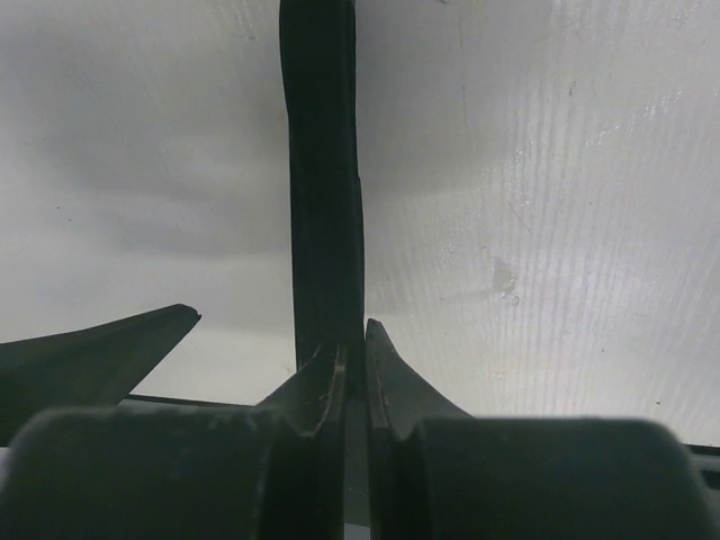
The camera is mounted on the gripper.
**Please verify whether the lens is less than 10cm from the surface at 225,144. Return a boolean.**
false

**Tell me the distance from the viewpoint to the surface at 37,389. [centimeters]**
14.8cm

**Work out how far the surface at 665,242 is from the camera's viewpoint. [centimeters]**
16.1cm

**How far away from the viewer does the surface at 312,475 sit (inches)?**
2.0in

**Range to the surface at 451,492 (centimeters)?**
3.0cm

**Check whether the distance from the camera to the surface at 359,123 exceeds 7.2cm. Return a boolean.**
true

